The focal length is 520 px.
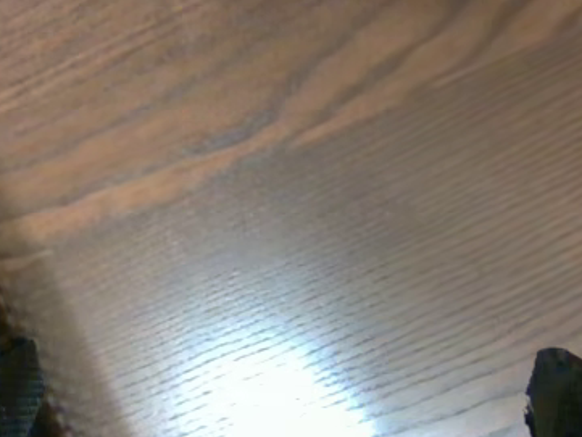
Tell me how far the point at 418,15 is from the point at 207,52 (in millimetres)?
107

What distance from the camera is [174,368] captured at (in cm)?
28.6

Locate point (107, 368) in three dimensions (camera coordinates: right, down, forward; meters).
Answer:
(-0.100, 0.082, 0.287)

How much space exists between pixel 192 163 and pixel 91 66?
7.2cm

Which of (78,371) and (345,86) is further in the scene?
(78,371)

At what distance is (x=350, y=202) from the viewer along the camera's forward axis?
0.269m

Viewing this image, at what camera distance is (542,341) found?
277 mm

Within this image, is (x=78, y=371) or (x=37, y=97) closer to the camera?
(x=37, y=97)

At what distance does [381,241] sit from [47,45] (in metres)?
0.199

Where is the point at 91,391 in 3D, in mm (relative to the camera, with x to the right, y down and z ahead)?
(-110, 95, 290)

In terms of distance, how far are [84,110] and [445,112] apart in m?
0.184

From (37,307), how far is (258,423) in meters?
0.136

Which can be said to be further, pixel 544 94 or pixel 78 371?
pixel 78 371

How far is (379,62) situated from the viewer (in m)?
0.258

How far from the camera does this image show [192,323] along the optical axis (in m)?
0.282

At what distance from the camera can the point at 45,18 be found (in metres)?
0.259

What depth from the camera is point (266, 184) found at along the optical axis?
269 mm

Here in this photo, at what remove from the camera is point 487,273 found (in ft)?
0.895

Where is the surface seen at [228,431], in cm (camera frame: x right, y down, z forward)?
(-3.4, 11.6, 29.1)

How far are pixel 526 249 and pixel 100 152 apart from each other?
8.86 inches

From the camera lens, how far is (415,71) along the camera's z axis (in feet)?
0.847
